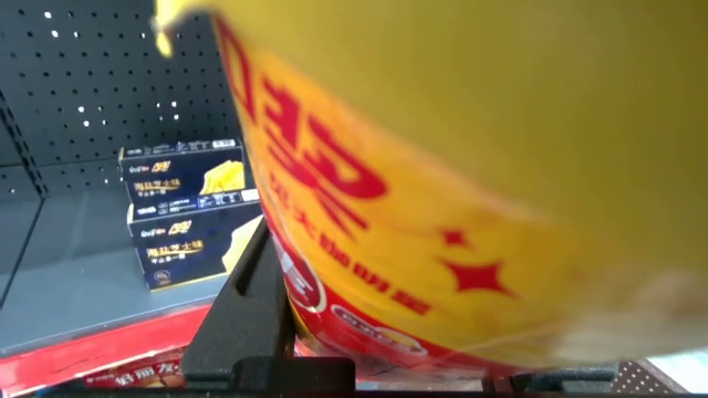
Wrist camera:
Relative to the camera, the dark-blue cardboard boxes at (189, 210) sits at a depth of 40.6 centimetres.
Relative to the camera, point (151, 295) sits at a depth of 43.3 centimetres.
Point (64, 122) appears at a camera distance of 52.2 centimetres.
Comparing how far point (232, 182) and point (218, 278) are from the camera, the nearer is point (218, 278).
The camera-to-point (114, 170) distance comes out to 59.0 centimetres.
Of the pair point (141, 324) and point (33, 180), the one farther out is point (33, 180).
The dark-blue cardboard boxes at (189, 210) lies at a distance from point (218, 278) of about 11.1 centimetres.
